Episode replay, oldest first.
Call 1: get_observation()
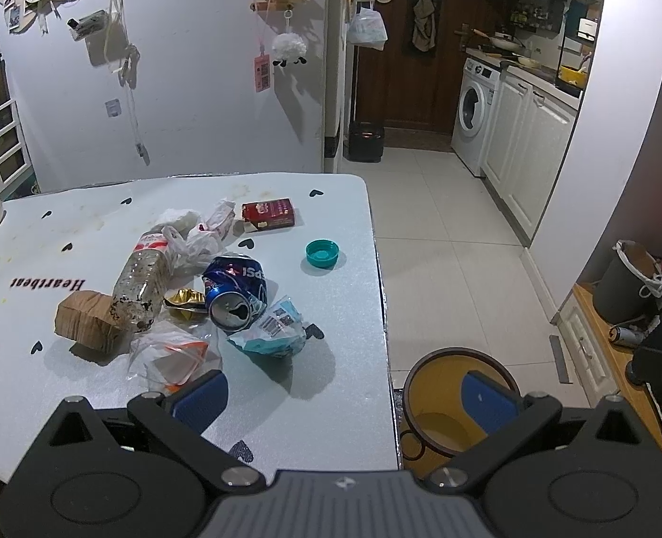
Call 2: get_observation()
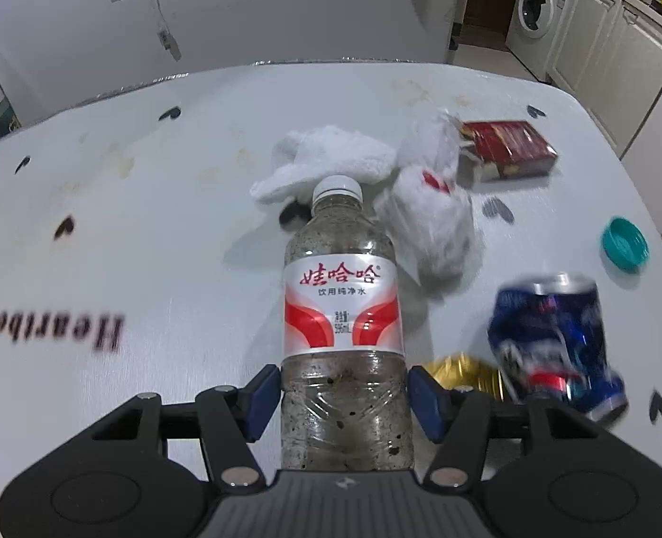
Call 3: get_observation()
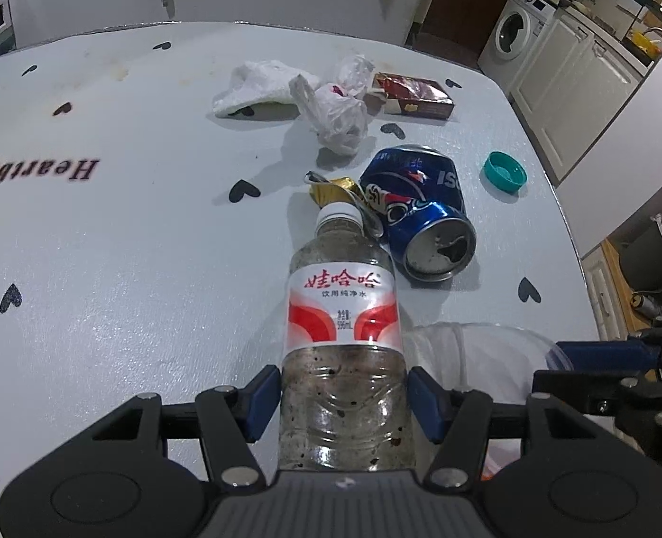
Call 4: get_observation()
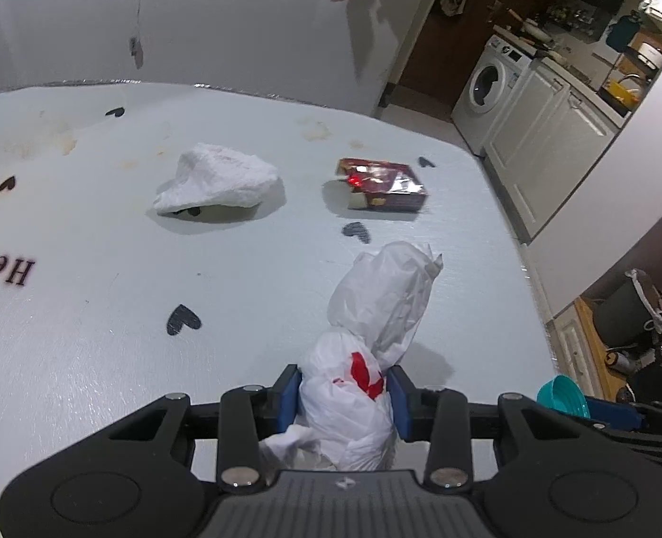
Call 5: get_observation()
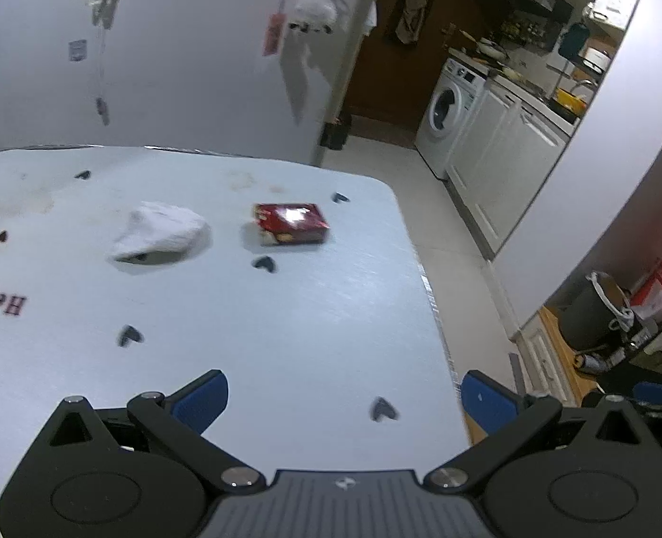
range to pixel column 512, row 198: 164.1 cm
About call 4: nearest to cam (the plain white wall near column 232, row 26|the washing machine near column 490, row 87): the plain white wall
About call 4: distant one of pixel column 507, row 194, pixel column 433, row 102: pixel column 433, row 102
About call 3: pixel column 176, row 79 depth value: 35.1 cm
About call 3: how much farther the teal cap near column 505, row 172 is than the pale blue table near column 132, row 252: 11.9 cm
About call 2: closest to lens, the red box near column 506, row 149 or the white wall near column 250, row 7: the red box
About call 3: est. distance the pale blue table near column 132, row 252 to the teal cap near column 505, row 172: 37.2 cm
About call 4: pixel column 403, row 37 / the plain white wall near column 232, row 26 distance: 36.0 cm
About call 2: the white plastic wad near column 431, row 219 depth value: 19.7 cm
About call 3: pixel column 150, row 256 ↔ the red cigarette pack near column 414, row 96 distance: 31.6 cm
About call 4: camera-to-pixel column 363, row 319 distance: 14.7 cm
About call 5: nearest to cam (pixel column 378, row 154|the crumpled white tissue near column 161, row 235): the crumpled white tissue near column 161, row 235
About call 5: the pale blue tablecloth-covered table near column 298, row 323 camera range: 36.6 cm
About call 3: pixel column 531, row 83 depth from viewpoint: 172.9 cm
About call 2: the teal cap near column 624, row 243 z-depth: 23.9 cm
